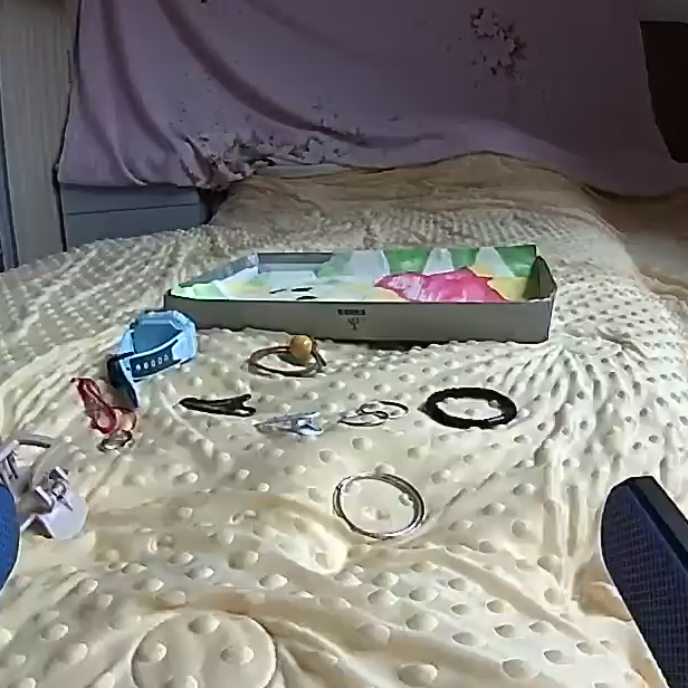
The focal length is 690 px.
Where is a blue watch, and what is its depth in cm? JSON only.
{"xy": [151, 354], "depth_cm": 49.9}
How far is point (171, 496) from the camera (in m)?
0.34
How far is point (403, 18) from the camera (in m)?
1.94
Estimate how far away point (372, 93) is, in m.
1.89
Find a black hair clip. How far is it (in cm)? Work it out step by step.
Pixel: (218, 404)
Edge pixels: (185, 408), (253, 404)
Apparent size = √((253 - 185)² + (408 - 404)²) = 68 px
Actual size ≈ 4.7 cm
Depth = focal length · actual size / apparent size = 690 · 4.7 / 68 = 47.7 cm
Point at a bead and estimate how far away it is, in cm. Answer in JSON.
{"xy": [297, 350], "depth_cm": 52.2}
